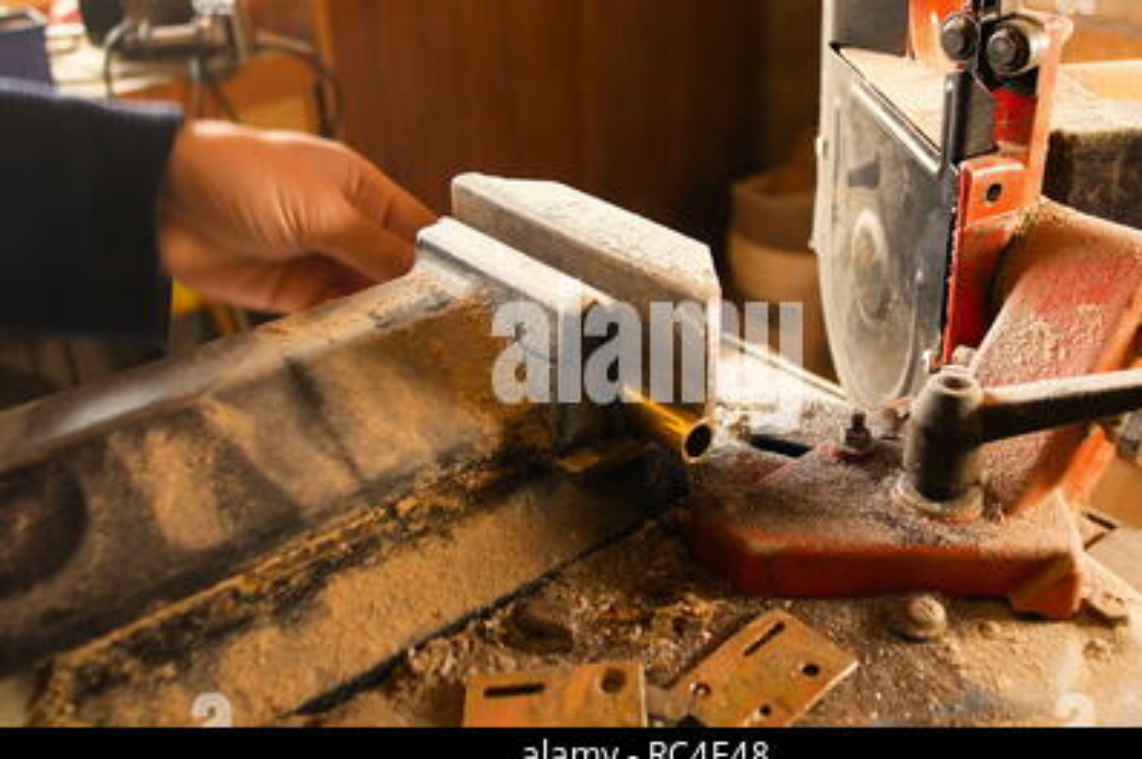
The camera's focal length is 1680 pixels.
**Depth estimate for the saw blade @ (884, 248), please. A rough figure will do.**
Around 776 millimetres

